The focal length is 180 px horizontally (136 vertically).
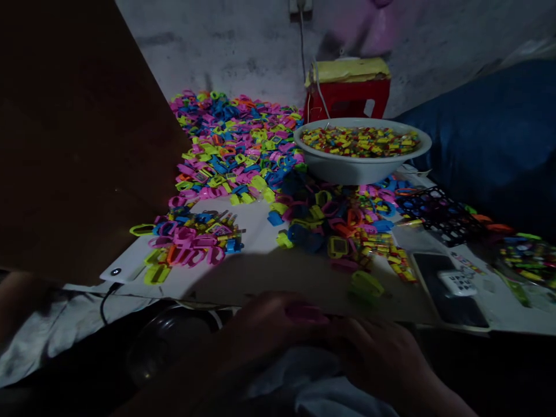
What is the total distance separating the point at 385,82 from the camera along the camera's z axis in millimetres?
630

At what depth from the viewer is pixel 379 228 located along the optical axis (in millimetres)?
487

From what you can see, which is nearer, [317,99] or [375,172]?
[375,172]

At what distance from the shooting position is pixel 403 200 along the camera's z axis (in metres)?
0.500

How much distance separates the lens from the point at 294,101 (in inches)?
41.09

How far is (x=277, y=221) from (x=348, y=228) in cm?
18.2

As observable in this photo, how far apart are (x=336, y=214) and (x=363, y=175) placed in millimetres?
175

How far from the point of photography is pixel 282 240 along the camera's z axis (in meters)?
0.441

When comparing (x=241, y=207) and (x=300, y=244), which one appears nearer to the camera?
(x=300, y=244)

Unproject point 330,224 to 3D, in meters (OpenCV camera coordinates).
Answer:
(0.128, 0.053, 0.448)

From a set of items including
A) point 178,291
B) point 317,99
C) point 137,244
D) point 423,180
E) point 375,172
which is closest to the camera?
point 178,291

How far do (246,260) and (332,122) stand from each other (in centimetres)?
61.8

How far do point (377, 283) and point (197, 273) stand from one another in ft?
1.232

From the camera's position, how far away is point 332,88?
653 millimetres

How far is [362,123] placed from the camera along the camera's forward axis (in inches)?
21.70

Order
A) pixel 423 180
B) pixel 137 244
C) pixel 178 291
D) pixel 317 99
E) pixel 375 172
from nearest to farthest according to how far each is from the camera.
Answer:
pixel 178 291, pixel 137 244, pixel 375 172, pixel 423 180, pixel 317 99

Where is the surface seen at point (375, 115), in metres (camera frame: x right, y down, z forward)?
(0.371, -0.472, 0.696)

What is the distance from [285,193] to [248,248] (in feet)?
0.804

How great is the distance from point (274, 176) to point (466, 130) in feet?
1.747

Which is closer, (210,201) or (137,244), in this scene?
(137,244)

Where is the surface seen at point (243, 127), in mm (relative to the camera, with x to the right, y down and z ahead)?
(-158, -495, 830)

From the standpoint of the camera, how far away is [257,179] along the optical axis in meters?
0.571

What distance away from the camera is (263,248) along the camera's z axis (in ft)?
1.475
